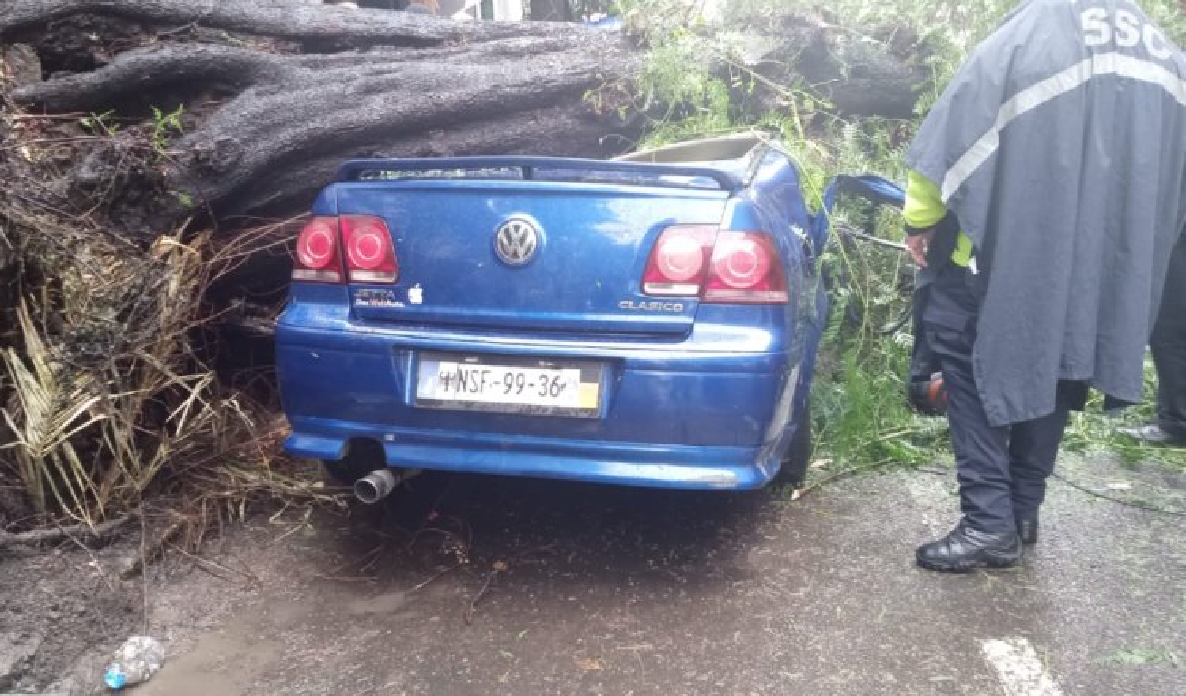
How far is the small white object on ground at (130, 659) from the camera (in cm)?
251.8
